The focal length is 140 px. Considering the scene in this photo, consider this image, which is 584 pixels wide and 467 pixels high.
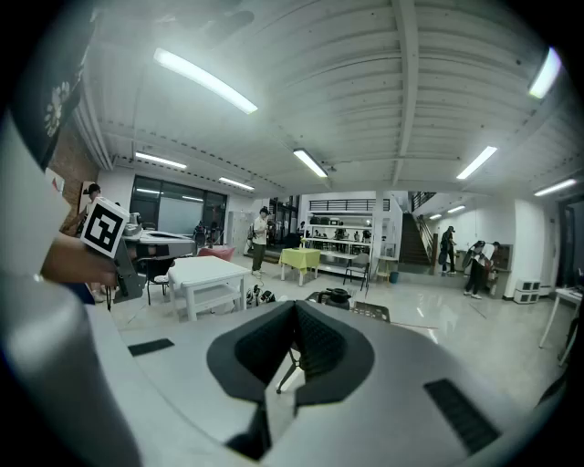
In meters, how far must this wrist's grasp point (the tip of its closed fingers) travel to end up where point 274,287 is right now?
2.809

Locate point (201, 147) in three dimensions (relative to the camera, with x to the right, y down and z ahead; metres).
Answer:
(-2.054, -1.896, 2.373)

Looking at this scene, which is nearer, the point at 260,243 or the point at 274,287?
the point at 274,287

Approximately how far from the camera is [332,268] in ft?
12.407

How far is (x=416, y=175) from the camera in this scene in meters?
2.622

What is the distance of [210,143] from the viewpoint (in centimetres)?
227.9

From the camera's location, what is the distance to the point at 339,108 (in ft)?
4.619

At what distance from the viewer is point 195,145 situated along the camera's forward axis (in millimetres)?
2272

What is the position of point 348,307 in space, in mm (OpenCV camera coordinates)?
(275, 386, 640)

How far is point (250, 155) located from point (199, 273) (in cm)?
284.7

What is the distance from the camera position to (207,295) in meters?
1.016

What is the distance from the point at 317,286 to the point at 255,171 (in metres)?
3.485

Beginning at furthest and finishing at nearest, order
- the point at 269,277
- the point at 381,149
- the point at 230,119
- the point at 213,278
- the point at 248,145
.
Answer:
1. the point at 269,277
2. the point at 248,145
3. the point at 381,149
4. the point at 230,119
5. the point at 213,278

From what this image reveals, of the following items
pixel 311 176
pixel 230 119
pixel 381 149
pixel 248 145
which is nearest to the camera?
pixel 230 119

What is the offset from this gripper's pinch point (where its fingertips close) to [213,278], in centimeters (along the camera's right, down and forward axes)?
(-60.4, 28.5, 81.6)

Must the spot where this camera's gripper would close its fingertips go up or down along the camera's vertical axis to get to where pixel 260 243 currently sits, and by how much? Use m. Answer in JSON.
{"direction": "down", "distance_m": 0.201}

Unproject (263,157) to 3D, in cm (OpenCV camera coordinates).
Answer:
(-74.1, -178.3, 292.0)

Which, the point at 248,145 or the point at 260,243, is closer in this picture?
the point at 248,145

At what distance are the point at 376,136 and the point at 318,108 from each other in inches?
42.38

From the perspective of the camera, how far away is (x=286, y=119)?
1727 mm

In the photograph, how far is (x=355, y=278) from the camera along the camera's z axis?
348.0cm

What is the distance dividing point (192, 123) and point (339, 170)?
330.1 centimetres

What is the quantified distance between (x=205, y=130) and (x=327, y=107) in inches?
82.32

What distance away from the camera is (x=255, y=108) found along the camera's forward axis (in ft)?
3.811

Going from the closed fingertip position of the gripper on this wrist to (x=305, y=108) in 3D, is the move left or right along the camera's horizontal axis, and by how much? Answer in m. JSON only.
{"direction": "right", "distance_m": 0.143}

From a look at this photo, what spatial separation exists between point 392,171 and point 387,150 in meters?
0.912

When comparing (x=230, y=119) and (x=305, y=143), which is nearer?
(x=230, y=119)
